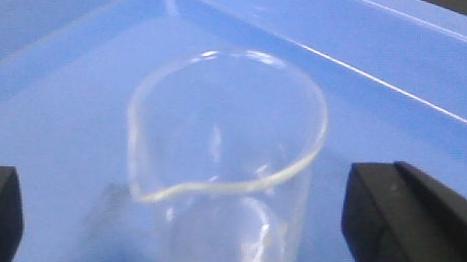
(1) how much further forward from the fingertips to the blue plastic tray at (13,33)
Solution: About 12.5cm.
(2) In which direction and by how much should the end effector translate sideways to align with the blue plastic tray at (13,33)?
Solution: Around 7.9cm to the left.
